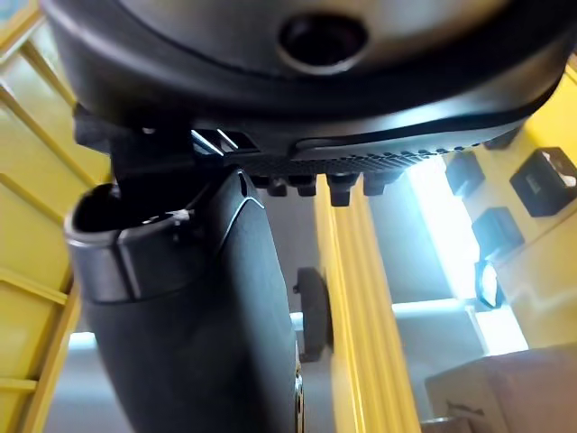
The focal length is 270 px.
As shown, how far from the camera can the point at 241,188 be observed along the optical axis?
7.5cm

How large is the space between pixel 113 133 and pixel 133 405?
61 millimetres

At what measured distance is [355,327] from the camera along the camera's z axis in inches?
9.47

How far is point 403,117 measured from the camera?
0.177ft

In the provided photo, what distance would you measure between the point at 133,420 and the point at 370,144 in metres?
0.086

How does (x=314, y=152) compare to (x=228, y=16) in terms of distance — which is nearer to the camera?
(x=228, y=16)

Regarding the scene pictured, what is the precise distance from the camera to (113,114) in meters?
0.056

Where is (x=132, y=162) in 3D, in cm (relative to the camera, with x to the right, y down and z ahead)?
(-3.6, -1.3, 6.1)

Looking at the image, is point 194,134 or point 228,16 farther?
point 194,134

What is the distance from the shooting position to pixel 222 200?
6.3 cm

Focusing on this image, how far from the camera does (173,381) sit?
2.30 inches

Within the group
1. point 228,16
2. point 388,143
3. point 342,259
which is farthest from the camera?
point 342,259

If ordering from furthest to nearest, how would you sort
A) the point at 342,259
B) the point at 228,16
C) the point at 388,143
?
the point at 342,259 > the point at 388,143 > the point at 228,16

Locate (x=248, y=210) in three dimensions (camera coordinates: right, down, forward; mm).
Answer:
(-13, -3, 77)

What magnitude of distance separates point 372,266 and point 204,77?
0.241m

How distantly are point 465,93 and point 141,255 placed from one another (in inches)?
2.62

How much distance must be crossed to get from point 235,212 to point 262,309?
0.029 m

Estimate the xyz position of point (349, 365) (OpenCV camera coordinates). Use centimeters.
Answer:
(4.5, 12.2, 22.9)

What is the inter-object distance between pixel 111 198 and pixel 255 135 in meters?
0.037

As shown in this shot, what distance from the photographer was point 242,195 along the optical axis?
0.074m

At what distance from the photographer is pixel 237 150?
0.242ft

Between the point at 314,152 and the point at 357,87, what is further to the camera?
the point at 314,152

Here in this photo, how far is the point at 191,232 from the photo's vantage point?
54 millimetres
